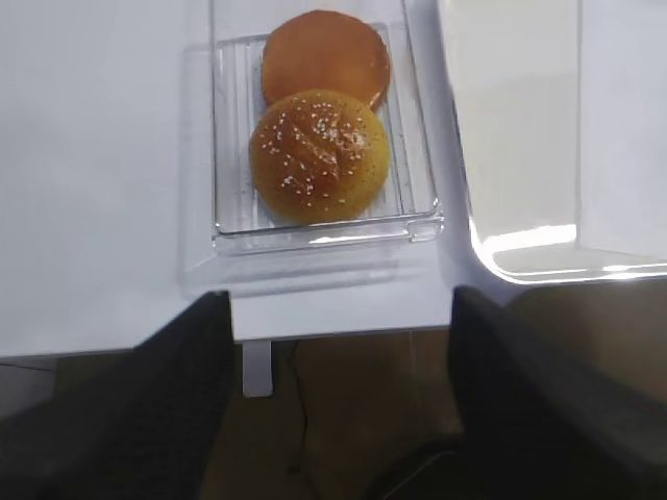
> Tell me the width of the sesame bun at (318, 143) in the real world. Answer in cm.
8.9cm
